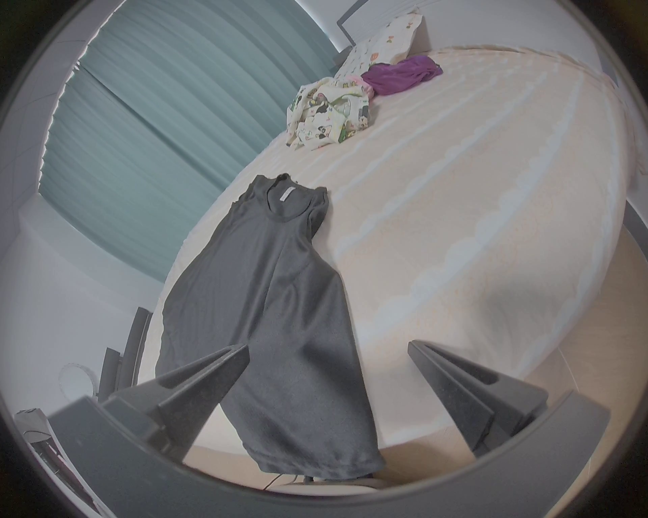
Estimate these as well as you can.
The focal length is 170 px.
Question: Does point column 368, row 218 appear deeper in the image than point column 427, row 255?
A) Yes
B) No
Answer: A) Yes

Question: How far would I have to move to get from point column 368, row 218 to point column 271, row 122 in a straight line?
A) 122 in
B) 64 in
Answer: B) 64 in

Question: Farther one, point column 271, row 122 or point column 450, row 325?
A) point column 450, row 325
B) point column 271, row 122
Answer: B) point column 271, row 122

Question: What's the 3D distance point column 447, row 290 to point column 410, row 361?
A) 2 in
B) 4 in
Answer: A) 2 in

